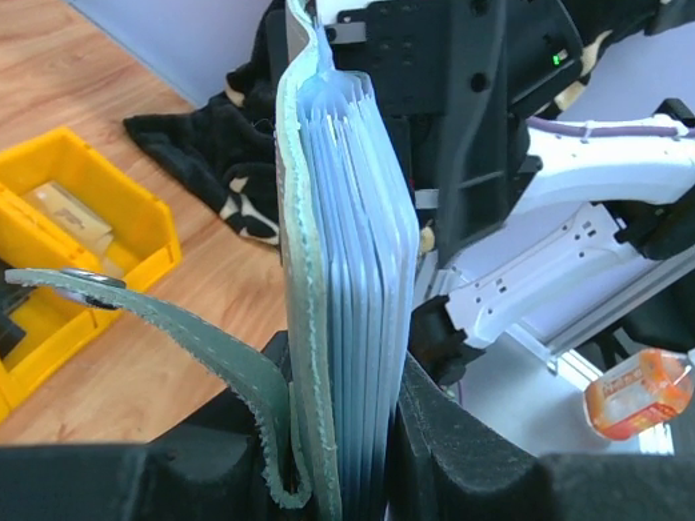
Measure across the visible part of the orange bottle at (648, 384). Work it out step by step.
Real span ≈ 10.5 cm
Edges: (634, 354), (666, 420)
Apparent span = √((666 - 634)² + (420 - 354)²) = 73 px
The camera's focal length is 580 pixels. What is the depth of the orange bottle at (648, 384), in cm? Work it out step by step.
Distance from the camera = focal length · real span / apparent span = 580 · 10.5 / 73 = 83.4 cm
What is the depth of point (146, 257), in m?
0.638
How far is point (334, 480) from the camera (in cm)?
9.3
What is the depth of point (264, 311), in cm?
70.0
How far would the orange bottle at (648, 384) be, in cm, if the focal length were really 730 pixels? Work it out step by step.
Distance from the camera = focal length · real span / apparent span = 730 · 10.5 / 73 = 105.0 cm
